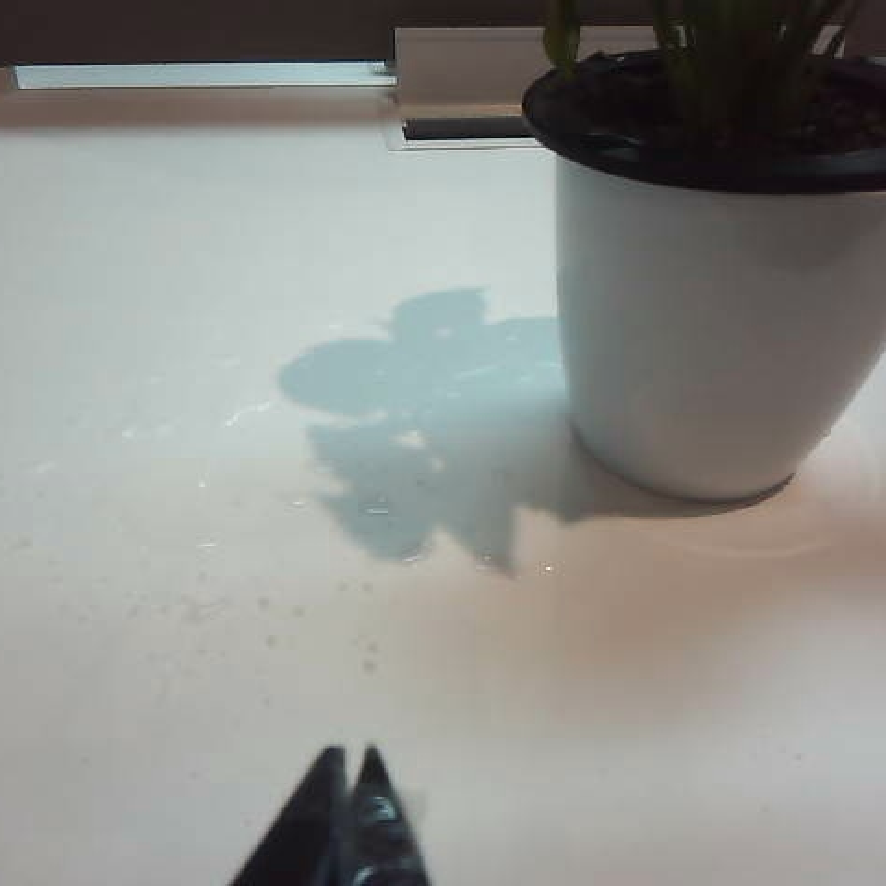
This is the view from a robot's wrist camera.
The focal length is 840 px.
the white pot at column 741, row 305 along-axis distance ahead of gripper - 16.5 cm
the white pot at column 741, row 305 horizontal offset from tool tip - Right 9.6 cm
